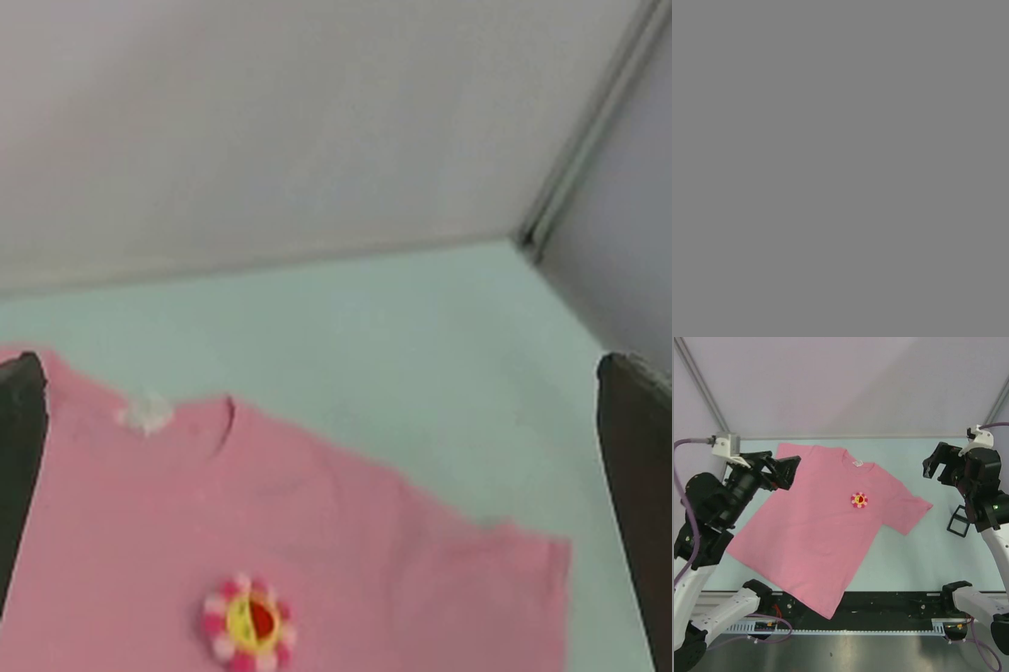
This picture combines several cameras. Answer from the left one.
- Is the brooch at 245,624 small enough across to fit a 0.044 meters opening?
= no
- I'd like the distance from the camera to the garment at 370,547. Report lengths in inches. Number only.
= 29.1
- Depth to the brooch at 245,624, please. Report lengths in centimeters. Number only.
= 64.2
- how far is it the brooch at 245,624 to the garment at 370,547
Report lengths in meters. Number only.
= 0.134
